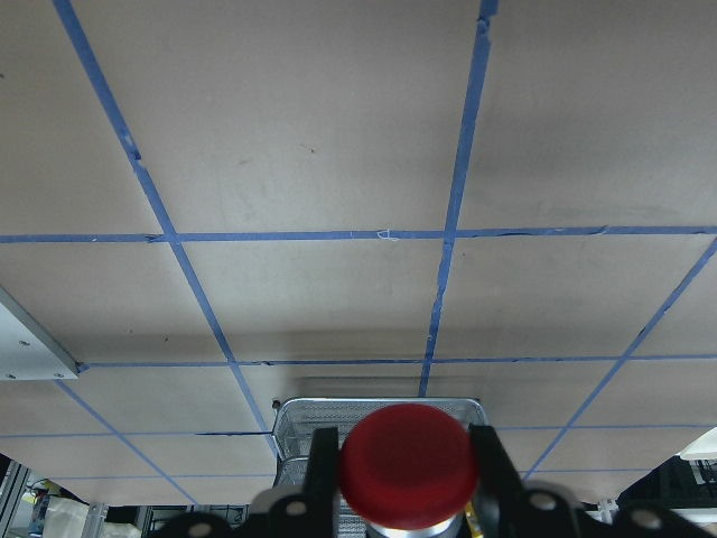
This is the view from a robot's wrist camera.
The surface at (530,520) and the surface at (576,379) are 24.8 inches apart.
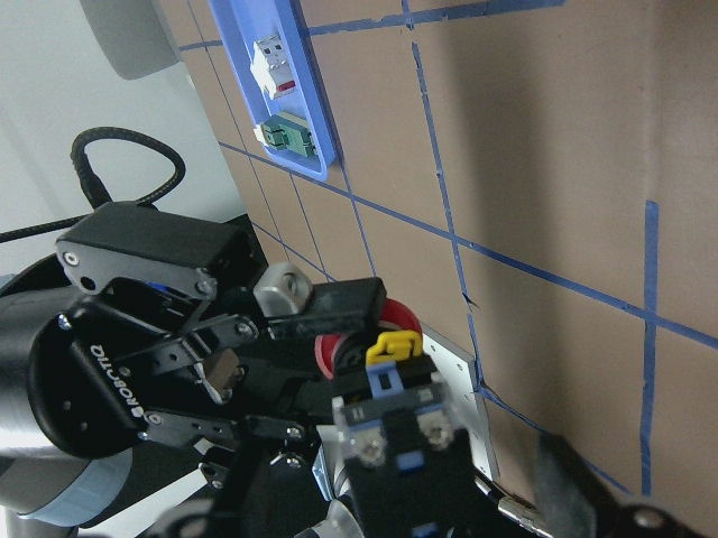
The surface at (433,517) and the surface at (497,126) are 15.1 inches apart.
